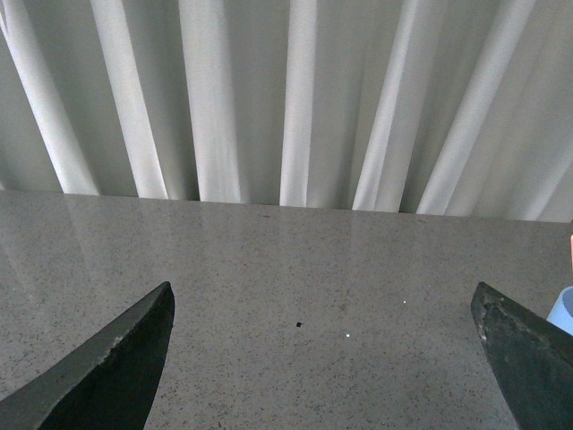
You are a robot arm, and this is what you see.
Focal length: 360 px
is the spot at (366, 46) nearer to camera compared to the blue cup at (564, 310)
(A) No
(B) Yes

(A) No

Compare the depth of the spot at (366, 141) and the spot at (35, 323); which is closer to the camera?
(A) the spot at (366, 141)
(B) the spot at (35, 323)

(B) the spot at (35, 323)

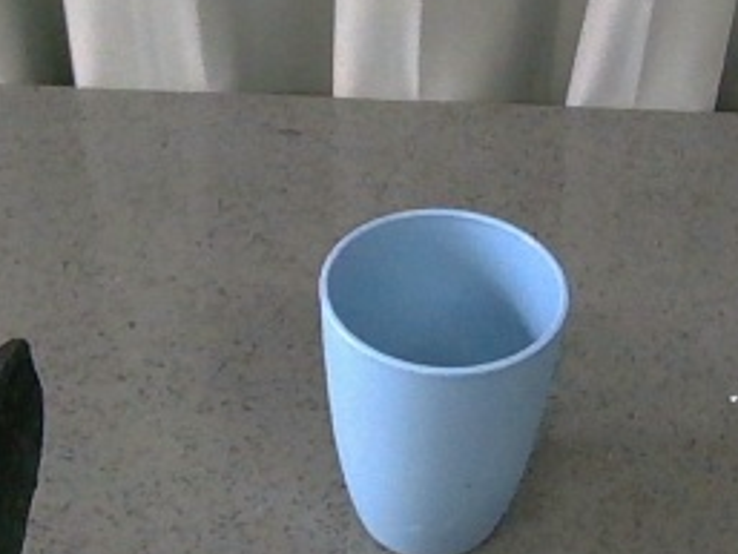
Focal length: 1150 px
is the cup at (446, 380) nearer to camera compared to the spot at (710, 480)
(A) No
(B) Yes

(B) Yes

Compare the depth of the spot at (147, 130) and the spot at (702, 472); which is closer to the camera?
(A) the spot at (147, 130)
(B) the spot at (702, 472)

(B) the spot at (702, 472)

